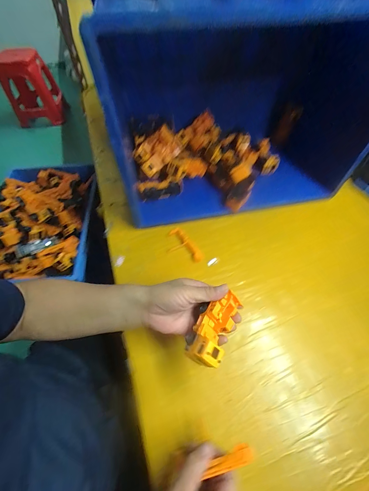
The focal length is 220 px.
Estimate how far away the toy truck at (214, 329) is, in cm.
30.6
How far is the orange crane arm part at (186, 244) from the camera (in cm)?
48.3
